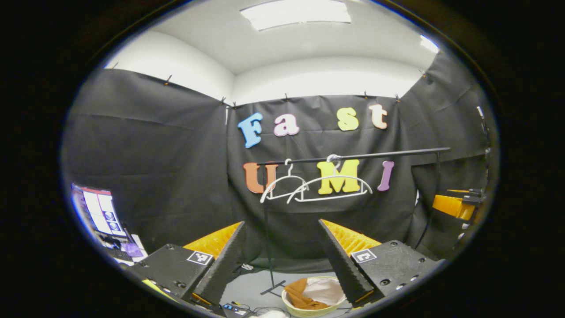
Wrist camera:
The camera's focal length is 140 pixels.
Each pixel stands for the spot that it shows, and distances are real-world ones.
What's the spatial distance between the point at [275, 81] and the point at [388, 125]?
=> 153 cm
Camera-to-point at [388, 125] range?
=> 89 cm
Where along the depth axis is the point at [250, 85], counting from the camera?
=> 174 cm
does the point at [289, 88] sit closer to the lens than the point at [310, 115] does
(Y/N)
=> N
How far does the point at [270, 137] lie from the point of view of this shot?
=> 115 cm
